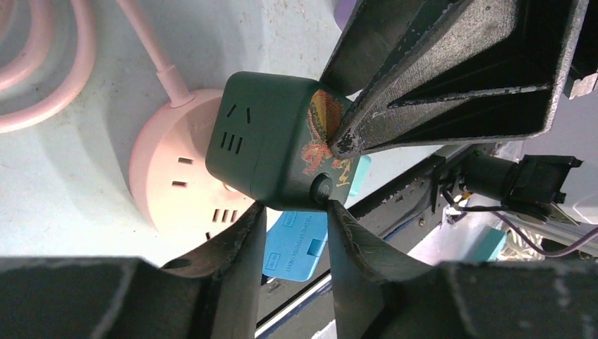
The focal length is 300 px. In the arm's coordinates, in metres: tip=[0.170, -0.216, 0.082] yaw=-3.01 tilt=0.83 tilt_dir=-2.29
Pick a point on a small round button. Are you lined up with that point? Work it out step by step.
Small round button: at (321, 189)
Where the gripper would land if lowered straight down: (296, 206)
Error right in the picture ≈ 0.003 m
Error up in the picture ≈ 0.013 m
Picture right, in the arm's axes = (cos(yaw), sin(yaw)) = (cos(-3.01), sin(-3.01)) = (-0.991, -0.131)
Picture up, in the arm's axes = (-sin(yaw), cos(yaw)) = (0.131, -0.991)
Move = error right * picture right + error up * picture up = 0.003 * (-0.991, -0.131) + 0.013 * (0.131, -0.991) = (-0.001, -0.013) m
New position = tip + move = (0.170, -0.216) + (-0.001, -0.013) = (0.169, -0.229) m
Length of the move = sqrt((-0.001)^2 + (-0.013)^2) = 0.013 m
Lined up (within 0.02 m)? 0.013 < 0.02, so yes
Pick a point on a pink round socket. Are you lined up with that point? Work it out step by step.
Pink round socket: at (168, 184)
Where the gripper would land if lowered straight down: (296, 206)
Error right in the picture ≈ -0.045 m
Error up in the picture ≈ 0.007 m
Picture right, in the arm's axes = (cos(yaw), sin(yaw)) = (cos(-3.01), sin(-3.01)) = (-0.991, -0.131)
Picture up, in the arm's axes = (-sin(yaw), cos(yaw)) = (0.131, -0.991)
Move = error right * picture right + error up * picture up = -0.045 * (-0.991, -0.131) + 0.007 * (0.131, -0.991) = (0.046, -0.001) m
New position = tip + move = (0.170, -0.216) + (0.046, -0.001) = (0.216, -0.217) m
Length of the move = sqrt(0.046^2 + (-0.001)^2) = 0.046 m
Lined up (within 0.02 m)? 0.046 >= 0.02, so no
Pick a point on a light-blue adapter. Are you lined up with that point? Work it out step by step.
Light-blue adapter: at (293, 240)
Where the gripper would land if lowered straight down: (296, 206)
Error right in the picture ≈ 0.043 m
Error up in the picture ≈ -0.070 m
Picture right, in the arm's axes = (cos(yaw), sin(yaw)) = (cos(-3.01), sin(-3.01)) = (-0.991, -0.131)
Picture up, in the arm's axes = (-sin(yaw), cos(yaw)) = (0.131, -0.991)
Move = error right * picture right + error up * picture up = 0.043 * (-0.991, -0.131) + (-0.070) * (0.131, -0.991) = (-0.052, 0.064) m
New position = tip + move = (0.170, -0.216) + (-0.052, 0.064) = (0.118, -0.152) m
Length of the move = sqrt((-0.052)^2 + 0.064^2) = 0.082 m
Lined up (within 0.02 m)? 0.082 >= 0.02, so no
